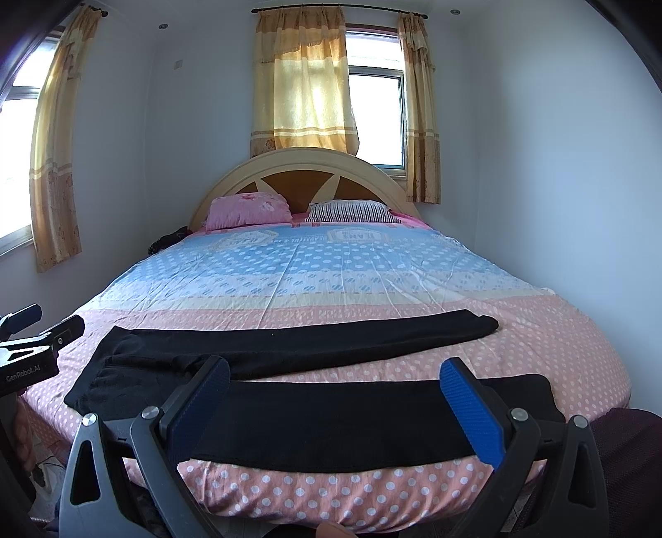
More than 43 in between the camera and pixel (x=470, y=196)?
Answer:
Yes
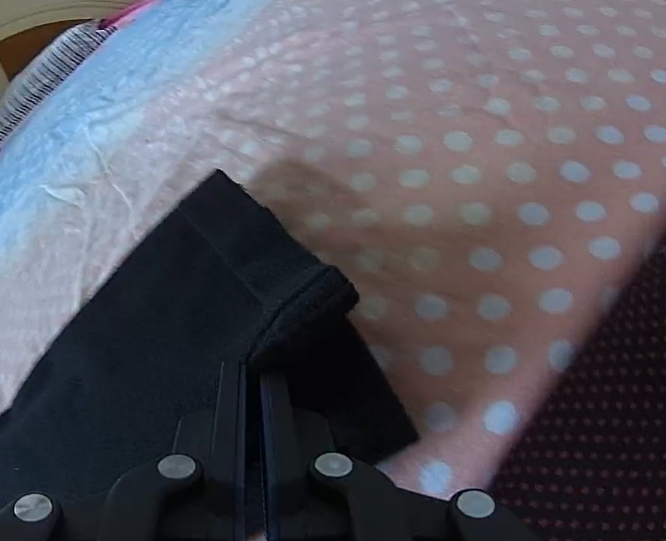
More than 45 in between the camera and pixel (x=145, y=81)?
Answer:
No
